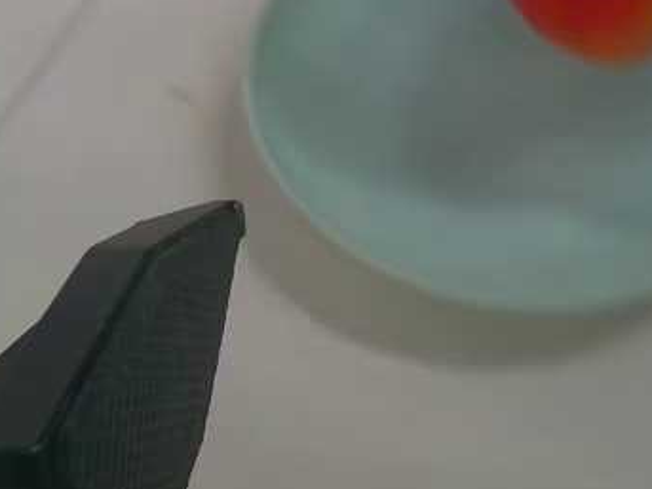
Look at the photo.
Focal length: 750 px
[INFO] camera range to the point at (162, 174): 28.1 cm.
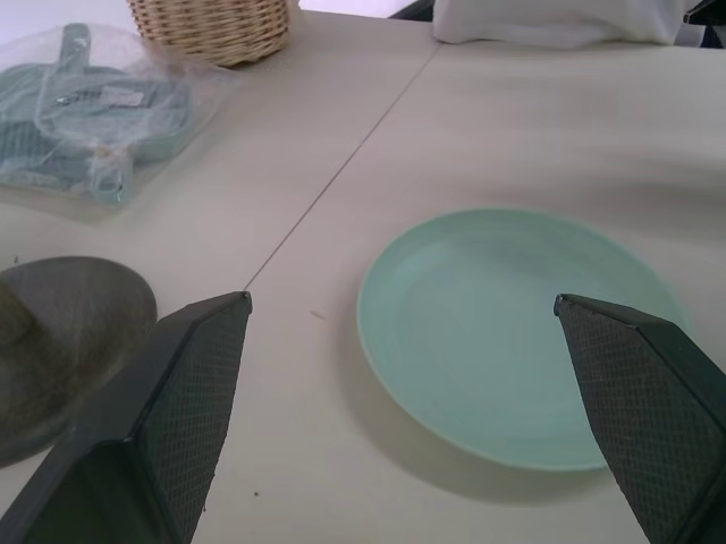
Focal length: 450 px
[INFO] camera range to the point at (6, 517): 5.2 cm.
